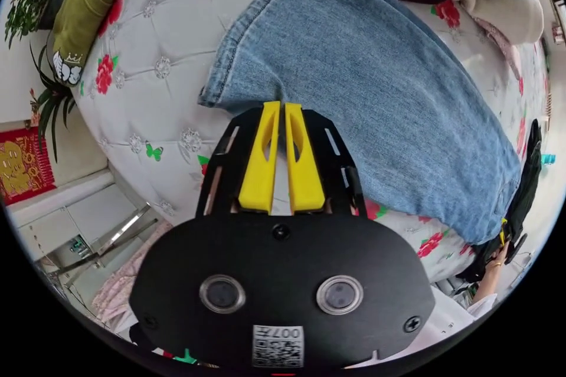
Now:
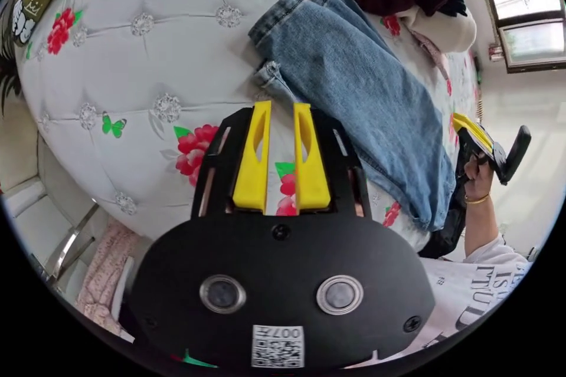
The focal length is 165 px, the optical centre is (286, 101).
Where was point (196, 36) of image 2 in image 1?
[206, 74]
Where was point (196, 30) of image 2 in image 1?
[205, 68]
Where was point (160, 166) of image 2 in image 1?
[190, 184]
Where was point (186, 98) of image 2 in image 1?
[205, 133]
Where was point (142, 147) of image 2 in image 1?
[176, 169]
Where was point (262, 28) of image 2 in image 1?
moved
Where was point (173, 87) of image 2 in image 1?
[193, 123]
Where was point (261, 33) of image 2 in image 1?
moved
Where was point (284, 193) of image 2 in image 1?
hidden
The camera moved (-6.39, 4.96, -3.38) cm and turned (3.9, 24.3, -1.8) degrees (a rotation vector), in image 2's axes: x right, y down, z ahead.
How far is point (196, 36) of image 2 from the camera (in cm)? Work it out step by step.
In image 1: (206, 74)
Lens distortion: too large to triangulate
Depth by eye ≈ 17.0 cm
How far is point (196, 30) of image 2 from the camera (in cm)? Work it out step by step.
In image 1: (205, 68)
Lens distortion: too large to triangulate
Depth by eye ≈ 17.0 cm
